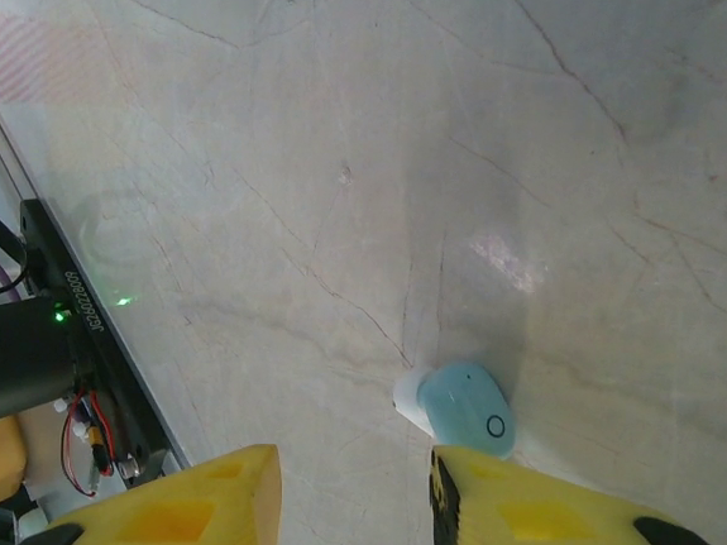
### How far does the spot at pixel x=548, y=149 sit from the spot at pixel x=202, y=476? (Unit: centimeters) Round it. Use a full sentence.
The vector from the spot at pixel x=202, y=476 to the spot at pixel x=548, y=149 has a length of 8 cm.

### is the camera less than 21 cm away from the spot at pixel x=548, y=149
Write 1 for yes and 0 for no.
1

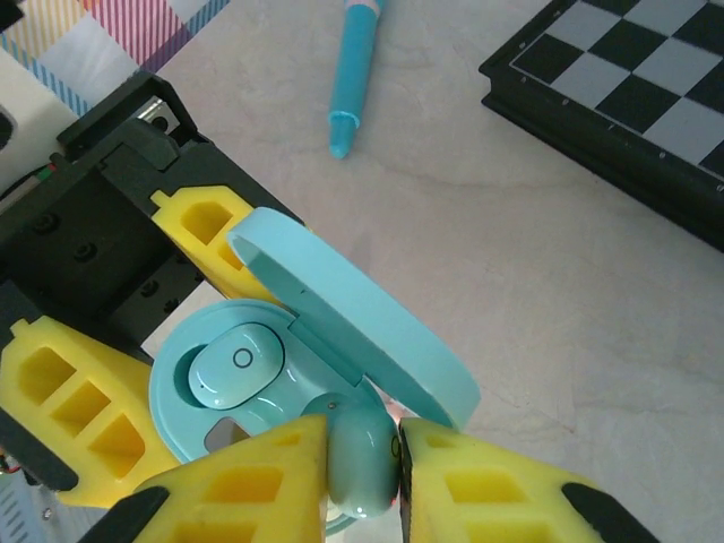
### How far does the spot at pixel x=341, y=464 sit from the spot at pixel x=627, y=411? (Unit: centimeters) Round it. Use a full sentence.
The vector from the spot at pixel x=627, y=411 to the spot at pixel x=341, y=464 has a length of 27 cm.

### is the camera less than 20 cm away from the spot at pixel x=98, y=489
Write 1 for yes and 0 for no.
1

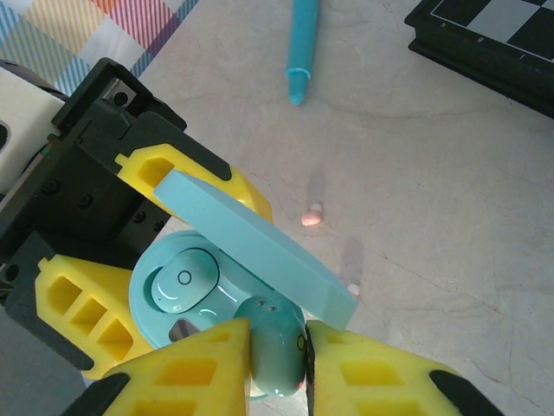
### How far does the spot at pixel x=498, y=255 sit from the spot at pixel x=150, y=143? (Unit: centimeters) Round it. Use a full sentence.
The vector from the spot at pixel x=150, y=143 to the spot at pixel x=498, y=255 has a length of 30 cm.

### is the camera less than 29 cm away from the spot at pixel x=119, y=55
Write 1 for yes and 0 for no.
0

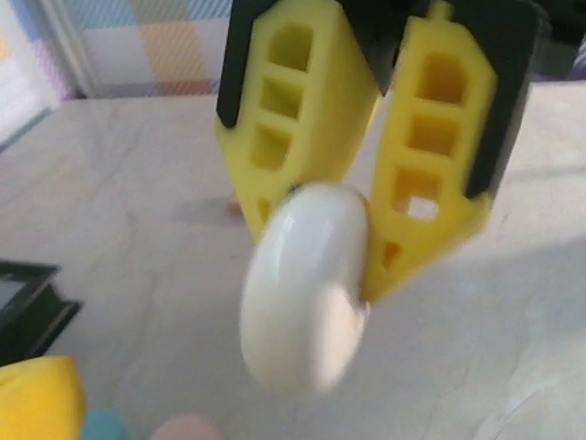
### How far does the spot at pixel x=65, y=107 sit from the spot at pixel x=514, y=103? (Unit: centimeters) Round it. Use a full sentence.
The vector from the spot at pixel x=514, y=103 to the spot at pixel x=65, y=107 has a length of 75 cm.

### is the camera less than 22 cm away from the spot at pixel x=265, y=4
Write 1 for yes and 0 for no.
1

